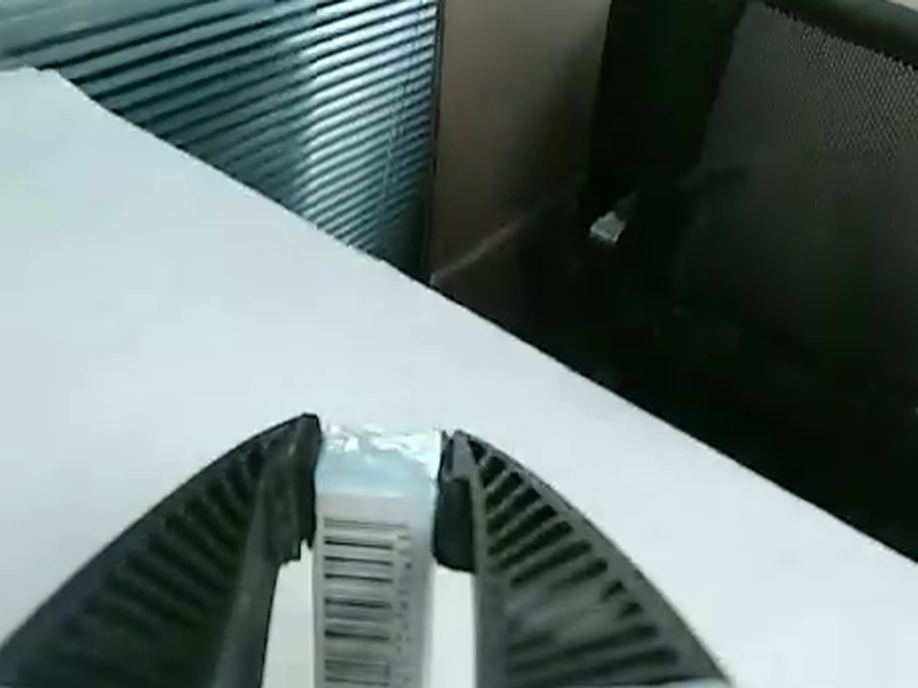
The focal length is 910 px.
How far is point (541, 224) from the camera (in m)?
1.539
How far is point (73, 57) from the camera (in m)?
0.808
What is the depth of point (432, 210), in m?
1.354
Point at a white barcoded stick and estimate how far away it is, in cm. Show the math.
Location: (372, 588)
Edge pixels: (313, 610), (430, 613)
Span in the image = √((430 − 313)² + (613 − 610)²) = 117 px
Physical span ≈ 1.7 cm
Depth = focal length × physical span / span in the image = 910 × 1.7 / 117 = 13.2 cm
